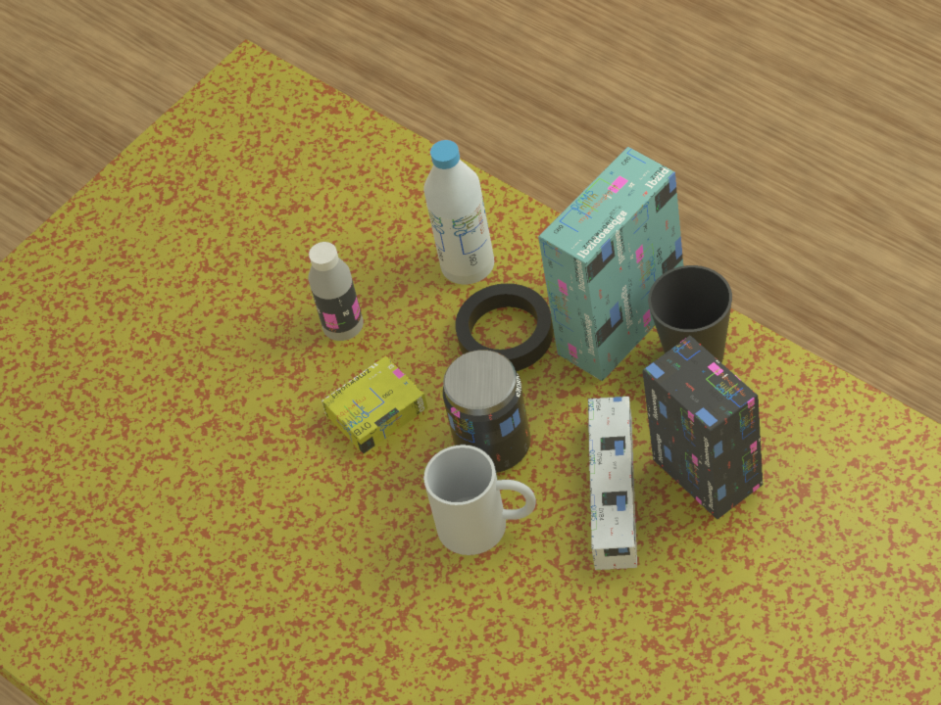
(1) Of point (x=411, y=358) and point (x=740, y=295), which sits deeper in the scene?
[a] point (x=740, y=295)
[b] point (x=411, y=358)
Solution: [a]
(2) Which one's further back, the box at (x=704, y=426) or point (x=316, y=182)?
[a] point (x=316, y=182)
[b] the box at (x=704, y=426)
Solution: [a]
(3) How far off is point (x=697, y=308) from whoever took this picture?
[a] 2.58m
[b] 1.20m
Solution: [a]
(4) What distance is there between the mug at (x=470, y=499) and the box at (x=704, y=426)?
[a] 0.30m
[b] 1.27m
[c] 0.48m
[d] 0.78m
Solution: [a]
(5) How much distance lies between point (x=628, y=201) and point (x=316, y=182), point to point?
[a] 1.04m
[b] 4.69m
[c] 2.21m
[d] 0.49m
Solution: [d]
